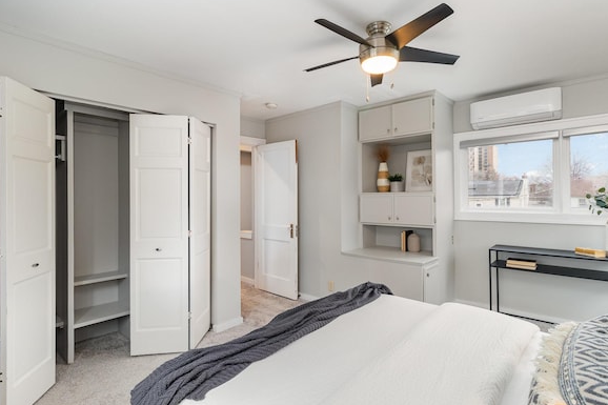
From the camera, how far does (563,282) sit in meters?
3.23

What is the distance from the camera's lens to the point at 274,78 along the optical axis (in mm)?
3078

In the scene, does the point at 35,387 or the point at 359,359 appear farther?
the point at 35,387

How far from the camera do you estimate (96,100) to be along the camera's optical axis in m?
2.57

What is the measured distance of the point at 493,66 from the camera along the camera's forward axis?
280cm

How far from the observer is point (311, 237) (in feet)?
13.8

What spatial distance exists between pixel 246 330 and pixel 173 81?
2.53 meters

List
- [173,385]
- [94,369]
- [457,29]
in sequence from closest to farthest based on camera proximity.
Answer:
[173,385], [457,29], [94,369]

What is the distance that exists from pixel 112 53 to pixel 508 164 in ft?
13.3

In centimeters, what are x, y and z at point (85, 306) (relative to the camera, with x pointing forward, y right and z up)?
(315, -208, -100)

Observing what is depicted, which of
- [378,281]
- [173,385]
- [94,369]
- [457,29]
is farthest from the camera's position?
[378,281]

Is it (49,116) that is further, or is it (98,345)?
(98,345)

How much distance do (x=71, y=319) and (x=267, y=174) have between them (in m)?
2.67

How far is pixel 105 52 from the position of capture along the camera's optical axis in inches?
100

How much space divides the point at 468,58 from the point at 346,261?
2.39m

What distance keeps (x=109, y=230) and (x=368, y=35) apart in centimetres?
299

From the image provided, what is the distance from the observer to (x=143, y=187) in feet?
9.06

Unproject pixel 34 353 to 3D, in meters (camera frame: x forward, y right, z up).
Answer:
(2.19, -1.79, -1.01)

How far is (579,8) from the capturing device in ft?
6.32

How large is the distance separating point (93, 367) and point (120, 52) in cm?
251

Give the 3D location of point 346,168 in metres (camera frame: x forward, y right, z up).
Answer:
(3.93, 0.52, 0.41)

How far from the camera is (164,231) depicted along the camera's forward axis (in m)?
2.82
